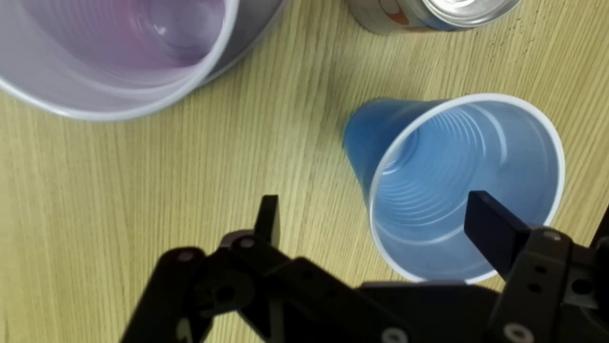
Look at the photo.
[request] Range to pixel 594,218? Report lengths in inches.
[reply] About 12.4 inches.
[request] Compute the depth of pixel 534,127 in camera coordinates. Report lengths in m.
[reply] I'd estimate 0.163 meters.
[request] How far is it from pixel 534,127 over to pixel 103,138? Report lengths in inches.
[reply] Around 10.2 inches.
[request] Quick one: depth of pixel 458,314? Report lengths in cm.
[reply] 8.7 centimeters, roughly.
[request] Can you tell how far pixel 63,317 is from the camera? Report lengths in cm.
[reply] 28.6 centimeters from the camera.
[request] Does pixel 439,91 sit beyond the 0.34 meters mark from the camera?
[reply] No.
